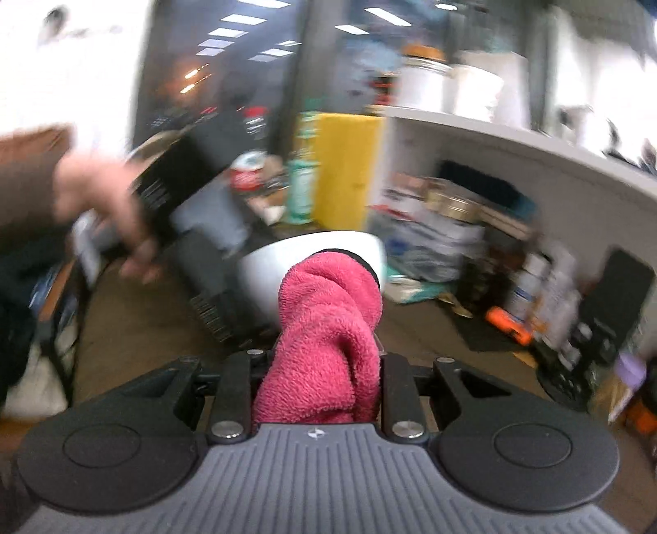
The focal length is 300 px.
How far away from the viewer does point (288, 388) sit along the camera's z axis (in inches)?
3.06

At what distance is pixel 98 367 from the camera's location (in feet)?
0.66

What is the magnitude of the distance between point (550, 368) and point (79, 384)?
1.544ft

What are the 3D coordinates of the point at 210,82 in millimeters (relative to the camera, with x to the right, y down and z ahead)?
(-343, -596, 805)

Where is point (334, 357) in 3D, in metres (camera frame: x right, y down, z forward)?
(0.004, 0.026, 0.087)

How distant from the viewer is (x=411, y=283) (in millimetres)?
385

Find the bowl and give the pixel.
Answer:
[279, 263]

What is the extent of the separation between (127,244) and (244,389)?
0.594 feet

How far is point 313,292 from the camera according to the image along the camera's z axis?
0.413ft

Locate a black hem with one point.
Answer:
(362, 260)

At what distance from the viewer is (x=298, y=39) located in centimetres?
85.3

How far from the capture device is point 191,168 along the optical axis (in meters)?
0.15

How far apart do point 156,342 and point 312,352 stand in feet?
0.71

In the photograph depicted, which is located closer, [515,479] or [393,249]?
[515,479]

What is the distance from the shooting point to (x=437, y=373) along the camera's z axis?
0.284 ft

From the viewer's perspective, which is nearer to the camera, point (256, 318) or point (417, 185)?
point (256, 318)

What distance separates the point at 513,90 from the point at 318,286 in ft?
1.53

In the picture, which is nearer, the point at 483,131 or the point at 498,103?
the point at 483,131

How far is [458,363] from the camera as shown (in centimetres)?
8.7
